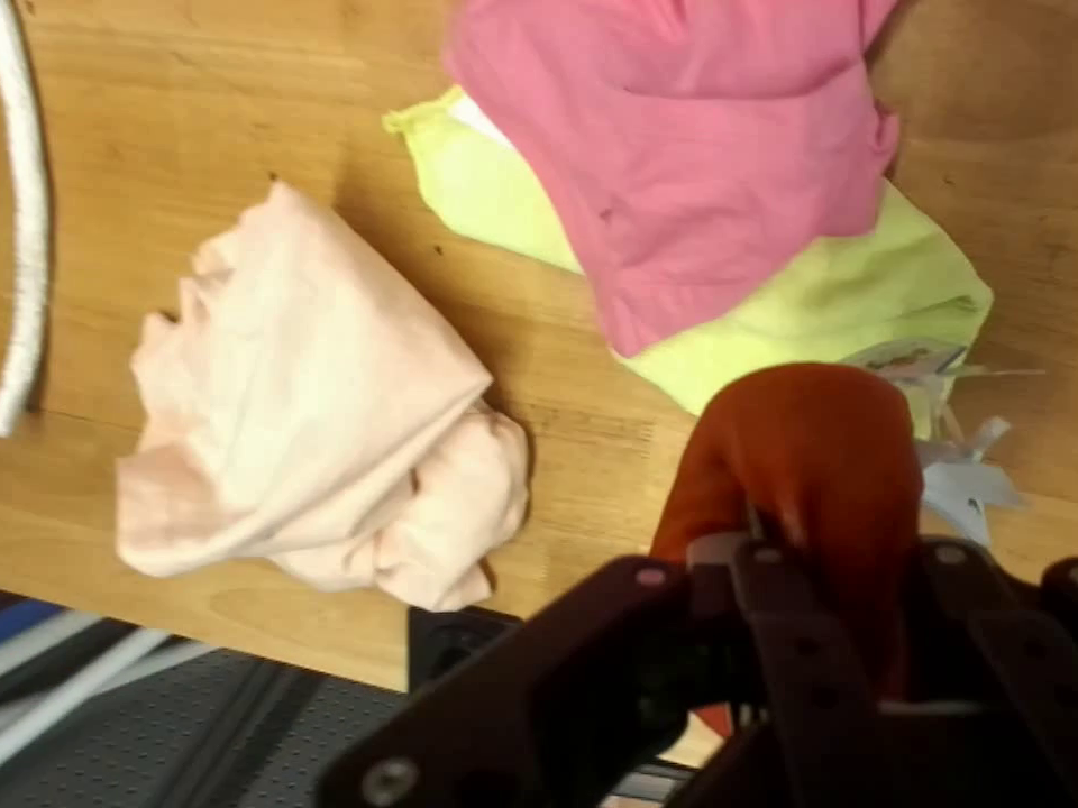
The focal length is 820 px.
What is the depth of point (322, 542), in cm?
39.2
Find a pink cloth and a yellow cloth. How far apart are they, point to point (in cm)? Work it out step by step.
Pink cloth: pixel (327, 458), depth ≈ 36.0 cm
Yellow cloth: pixel (876, 287), depth ≈ 34.5 cm
Offset in the image plane ≈ 24.7 cm
Depth offset = 36.0 - 34.5 = 1.5 cm
Distance = √(offset in the image plane² + depth offset²) = √(24.7² + 1.5²) = 24.7 cm
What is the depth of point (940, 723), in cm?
9.4
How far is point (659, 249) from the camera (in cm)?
33.5
